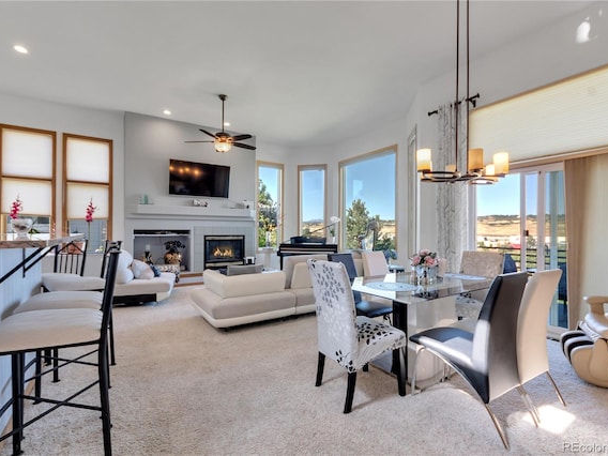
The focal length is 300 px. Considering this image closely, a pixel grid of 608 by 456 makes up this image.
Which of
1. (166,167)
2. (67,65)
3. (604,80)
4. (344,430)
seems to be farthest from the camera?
(166,167)

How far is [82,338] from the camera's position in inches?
53.0

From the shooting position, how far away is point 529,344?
1.90 metres

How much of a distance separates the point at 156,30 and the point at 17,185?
13.1 ft

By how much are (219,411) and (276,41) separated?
3712 millimetres

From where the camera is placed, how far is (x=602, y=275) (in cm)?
313

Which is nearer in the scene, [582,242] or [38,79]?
[582,242]

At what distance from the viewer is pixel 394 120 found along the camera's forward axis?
6.17 metres

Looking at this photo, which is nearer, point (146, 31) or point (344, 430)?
point (344, 430)

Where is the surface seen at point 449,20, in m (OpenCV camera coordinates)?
(1.49, -2.14, 3.17)

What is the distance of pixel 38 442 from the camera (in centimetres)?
158

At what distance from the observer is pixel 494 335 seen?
1716 mm

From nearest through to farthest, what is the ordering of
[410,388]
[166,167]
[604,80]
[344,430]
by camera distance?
[344,430] < [410,388] < [604,80] < [166,167]

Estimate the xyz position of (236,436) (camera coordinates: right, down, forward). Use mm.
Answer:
(-395, 1198, 1703)

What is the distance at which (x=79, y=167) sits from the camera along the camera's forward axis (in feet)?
17.8

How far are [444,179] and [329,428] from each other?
210 centimetres

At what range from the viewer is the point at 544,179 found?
11.5 feet

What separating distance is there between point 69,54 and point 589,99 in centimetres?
587

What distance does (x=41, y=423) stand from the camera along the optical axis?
1738 mm

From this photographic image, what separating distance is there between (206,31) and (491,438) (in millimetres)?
4275

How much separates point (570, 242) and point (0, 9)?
6.31 meters

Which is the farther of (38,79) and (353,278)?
(38,79)

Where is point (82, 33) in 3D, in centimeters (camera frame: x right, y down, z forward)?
(-252, -221, 327)
